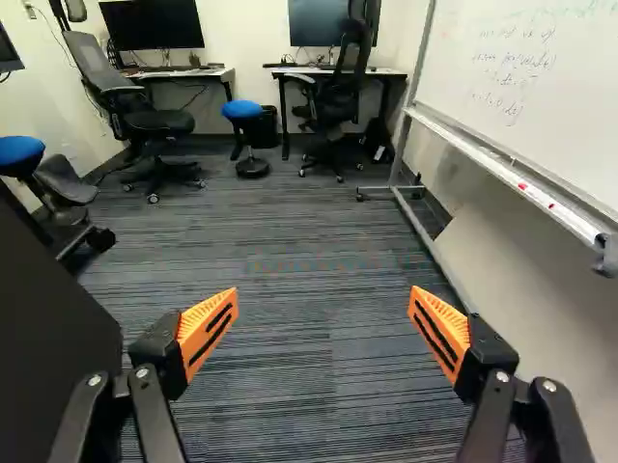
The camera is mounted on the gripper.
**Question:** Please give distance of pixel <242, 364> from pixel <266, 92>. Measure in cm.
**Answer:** Taking depth into account, pixel <242, 364> and pixel <266, 92> are 268.9 cm apart.

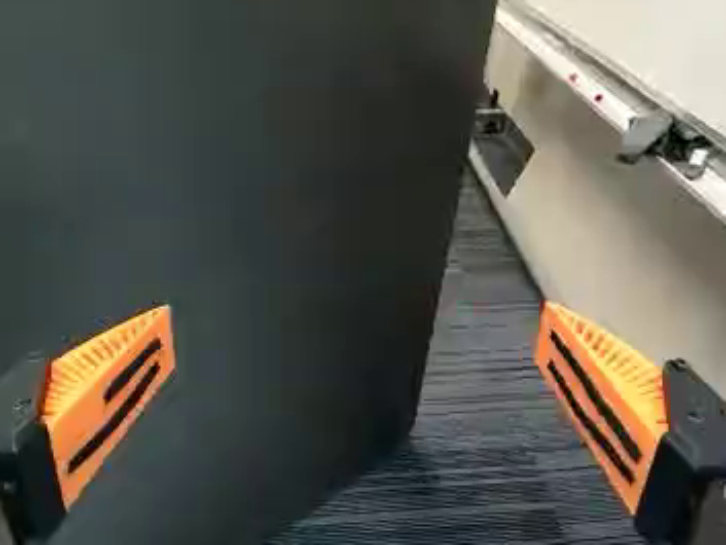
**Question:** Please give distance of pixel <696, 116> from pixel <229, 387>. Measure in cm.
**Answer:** Taking depth into account, pixel <696, 116> and pixel <229, 387> are 85.7 cm apart.

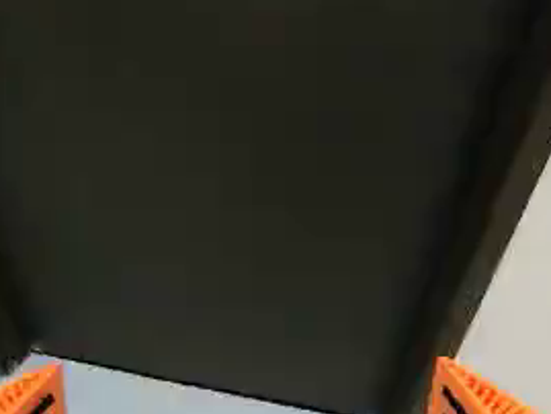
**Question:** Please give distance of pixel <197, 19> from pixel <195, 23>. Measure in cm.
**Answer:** Taking depth into account, pixel <197, 19> and pixel <195, 23> are 0.6 cm apart.

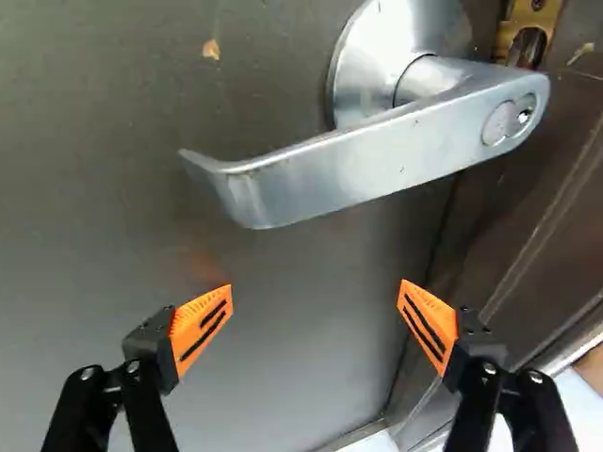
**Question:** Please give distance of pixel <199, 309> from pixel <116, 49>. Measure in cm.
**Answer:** Taking depth into account, pixel <199, 309> and pixel <116, 49> are 13.4 cm apart.

